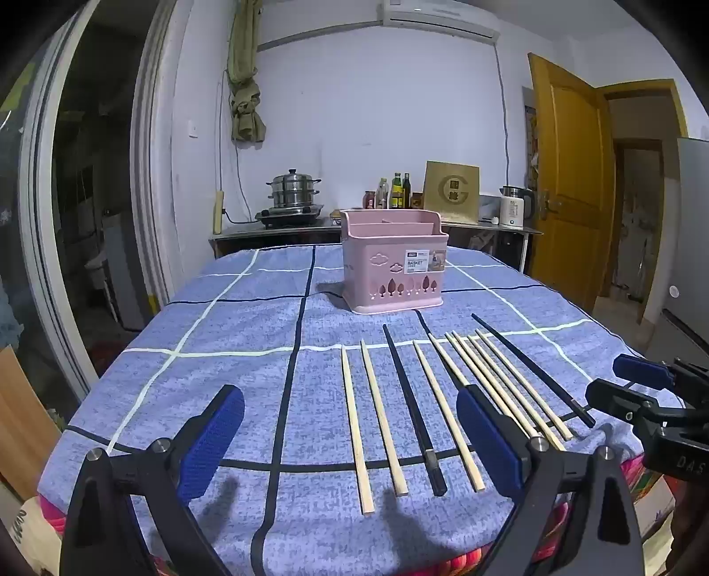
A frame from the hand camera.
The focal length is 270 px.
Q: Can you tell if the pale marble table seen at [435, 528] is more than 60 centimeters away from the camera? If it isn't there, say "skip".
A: skip
Q: How much farther away does the spot at [484, 145] sit than the pink utensil basket seen at [391, 262], in centimeters? If it isn't there, say "skip".
A: 107.7
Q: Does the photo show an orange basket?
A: No.
Q: At which pixel can you see a blue checked tablecloth, and how far away, in centimeters? If it isn't there, say "skip".
A: [248, 355], 29.0 centimeters
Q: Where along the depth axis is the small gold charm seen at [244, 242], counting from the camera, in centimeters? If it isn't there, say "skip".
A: skip
